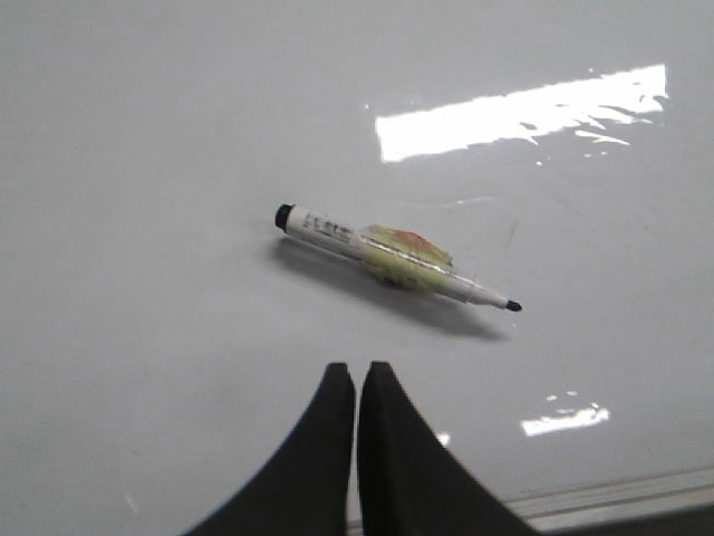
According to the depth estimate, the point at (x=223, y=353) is 28.5 cm from the camera.
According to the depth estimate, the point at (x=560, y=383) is 28.1 cm from the camera.
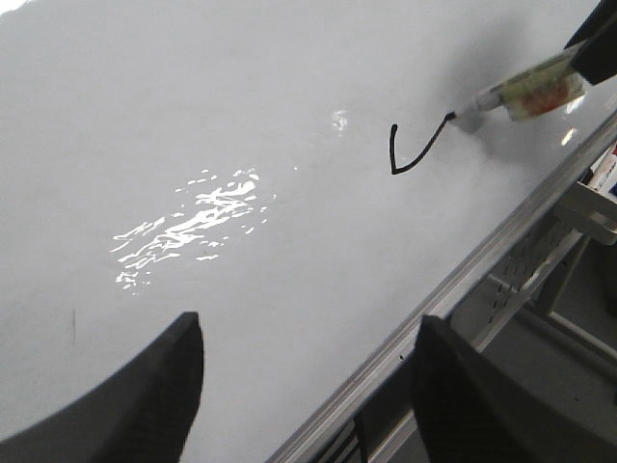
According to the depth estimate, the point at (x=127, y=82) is 24.5 cm from the camera.
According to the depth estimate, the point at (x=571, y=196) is 57.8 cm from the camera.
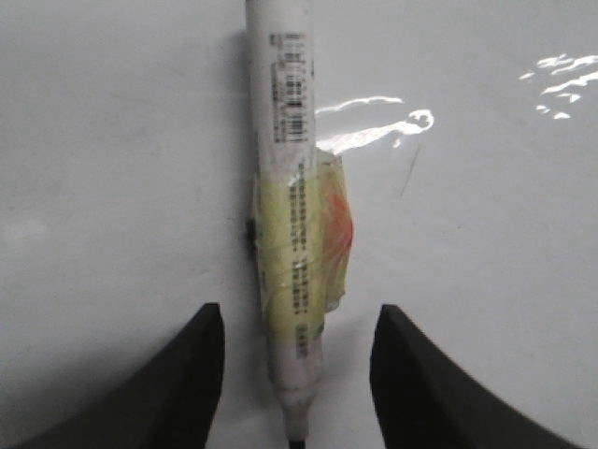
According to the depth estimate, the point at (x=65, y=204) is 13.5 cm from the camera.
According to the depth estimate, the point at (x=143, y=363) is 14.5 cm from the camera.
